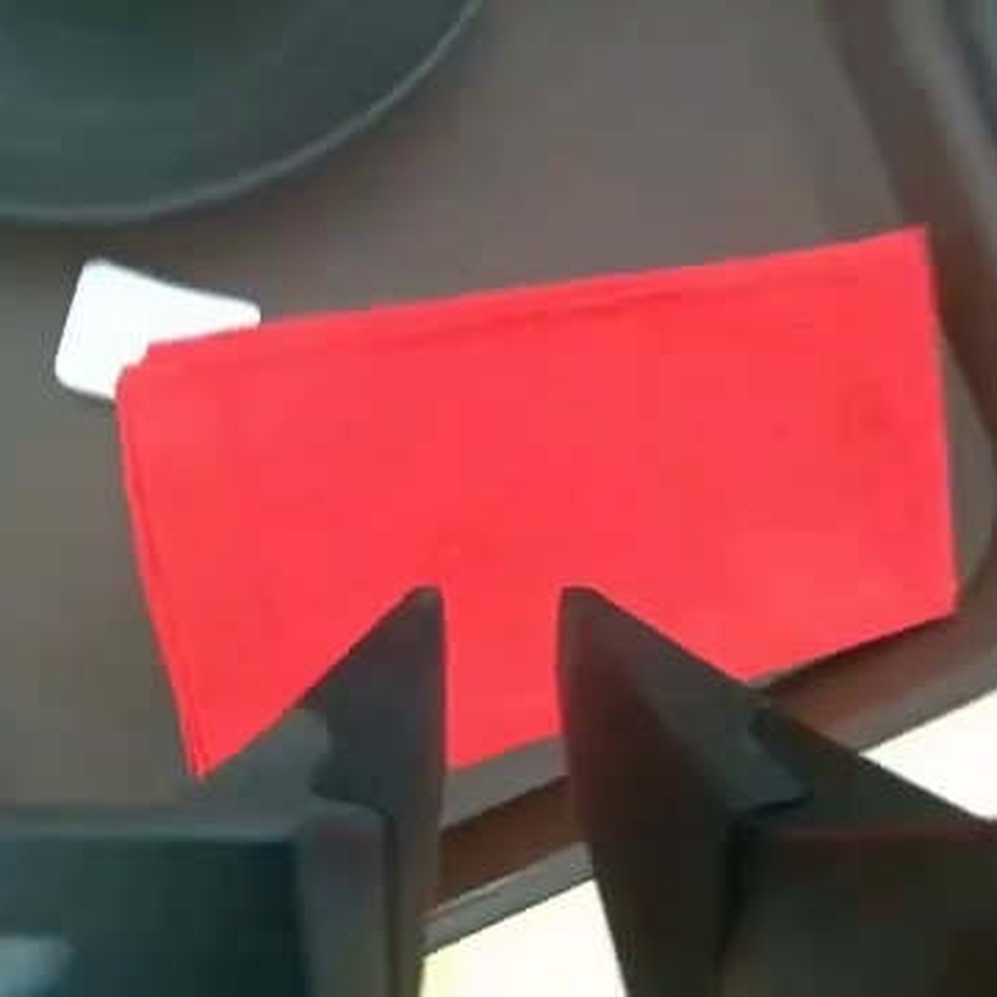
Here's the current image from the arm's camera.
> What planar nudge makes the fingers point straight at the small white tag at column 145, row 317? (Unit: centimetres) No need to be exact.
8 cm left, 1 cm up.
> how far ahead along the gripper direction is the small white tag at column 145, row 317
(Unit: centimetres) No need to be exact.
15 cm.
